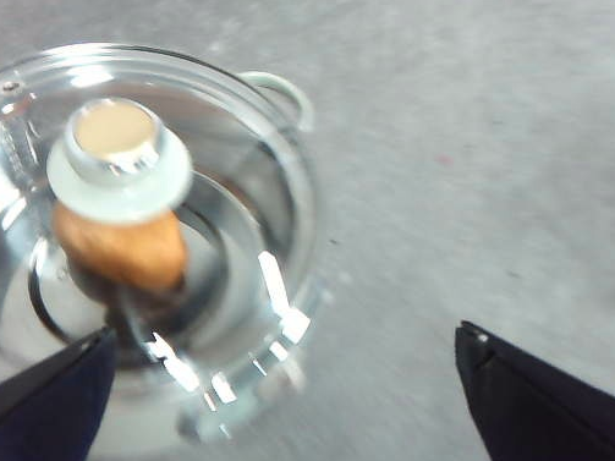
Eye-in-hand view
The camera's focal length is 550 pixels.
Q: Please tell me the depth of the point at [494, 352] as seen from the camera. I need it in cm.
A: 11.4 cm.
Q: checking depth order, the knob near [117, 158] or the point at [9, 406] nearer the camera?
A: The point at [9, 406].
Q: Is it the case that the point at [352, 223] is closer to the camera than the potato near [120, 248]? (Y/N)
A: N.
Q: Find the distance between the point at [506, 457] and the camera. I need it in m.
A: 0.111 m.
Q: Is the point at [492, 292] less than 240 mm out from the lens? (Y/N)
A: N.
